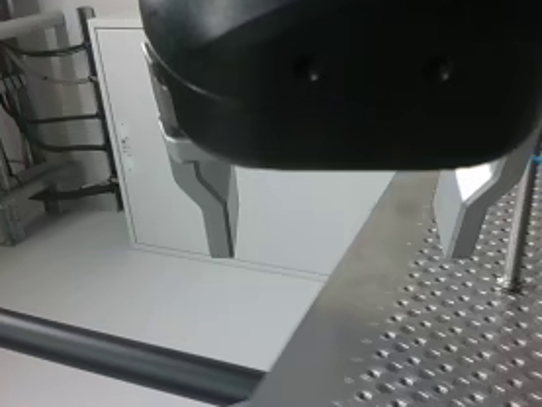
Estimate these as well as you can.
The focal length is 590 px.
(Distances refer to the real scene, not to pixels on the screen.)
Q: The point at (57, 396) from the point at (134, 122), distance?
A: A string stretched from the point at (57, 396) to the point at (134, 122) would measure 0.76 metres.
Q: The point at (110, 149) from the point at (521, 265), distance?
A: A string stretched from the point at (110, 149) to the point at (521, 265) would measure 1.79 metres.
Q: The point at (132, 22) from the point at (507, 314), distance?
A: A string stretched from the point at (132, 22) to the point at (507, 314) would measure 1.41 metres.
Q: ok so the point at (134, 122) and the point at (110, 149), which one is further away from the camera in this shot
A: Given the point at (134, 122) and the point at (110, 149), the farther one from the lens is the point at (110, 149).
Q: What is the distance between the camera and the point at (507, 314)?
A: Measured from the camera, the point at (507, 314) is 0.41 metres away.
